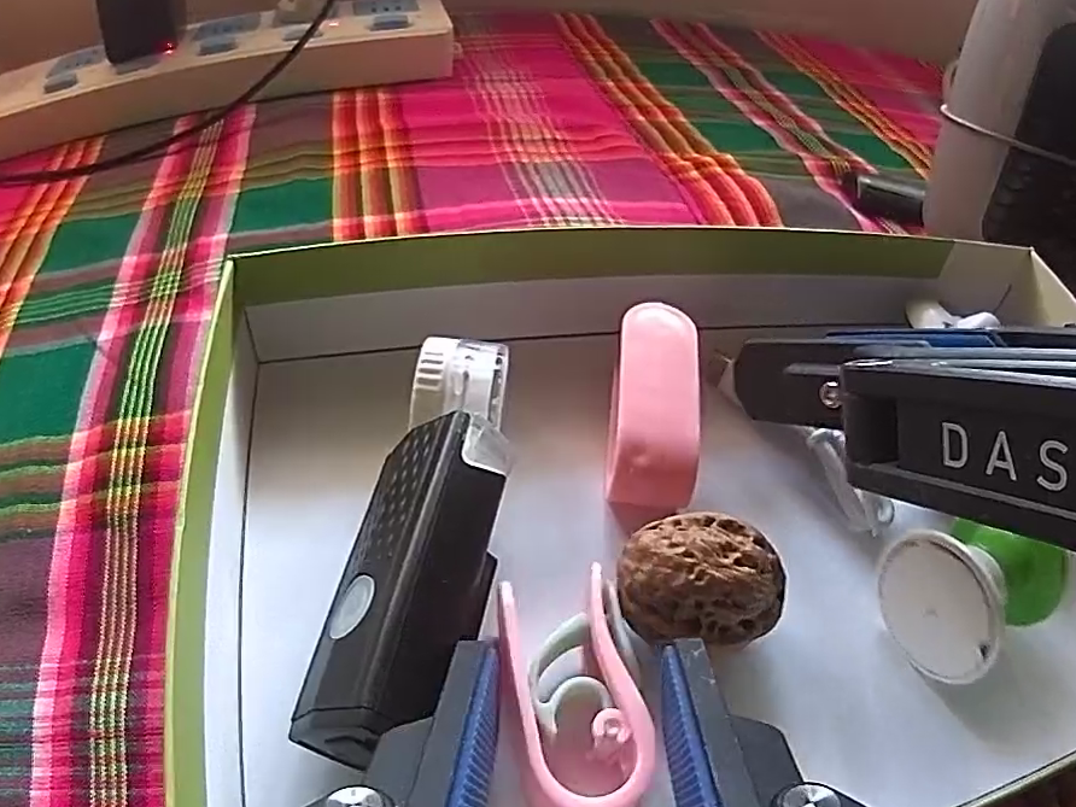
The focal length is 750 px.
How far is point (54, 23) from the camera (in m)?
0.298
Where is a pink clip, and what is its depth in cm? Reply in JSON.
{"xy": [654, 390], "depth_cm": 15.6}
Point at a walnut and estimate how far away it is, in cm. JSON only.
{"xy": [695, 575], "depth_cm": 12.5}
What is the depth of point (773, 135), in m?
0.310
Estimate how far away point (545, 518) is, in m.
0.161
